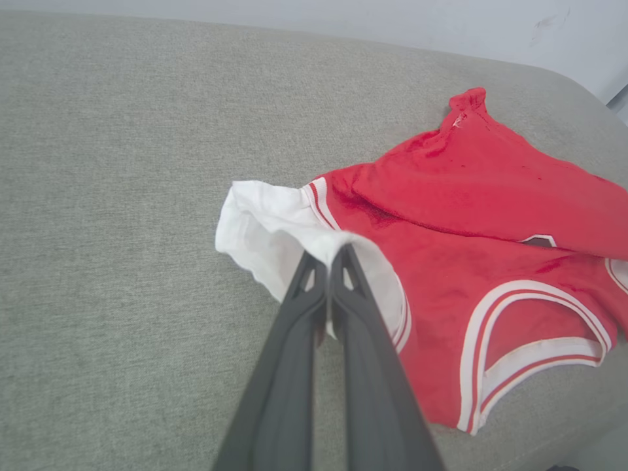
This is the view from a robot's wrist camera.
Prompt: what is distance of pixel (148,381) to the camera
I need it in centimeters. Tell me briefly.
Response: Relative to the camera, pixel (148,381) sits at a depth of 17.6 cm.

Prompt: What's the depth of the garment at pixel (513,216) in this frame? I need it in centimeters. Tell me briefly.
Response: Relative to the camera, the garment at pixel (513,216) sits at a depth of 26.2 cm.

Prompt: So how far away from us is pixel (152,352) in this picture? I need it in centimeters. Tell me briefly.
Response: From the lens, pixel (152,352) is about 18.1 cm away.

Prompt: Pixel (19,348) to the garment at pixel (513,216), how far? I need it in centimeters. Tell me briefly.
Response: Measured in 3D, the distance from pixel (19,348) to the garment at pixel (513,216) is 34.7 cm.

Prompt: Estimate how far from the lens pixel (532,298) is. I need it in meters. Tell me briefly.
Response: The camera sees pixel (532,298) at a depth of 0.239 m.

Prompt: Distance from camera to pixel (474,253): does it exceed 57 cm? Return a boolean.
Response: false

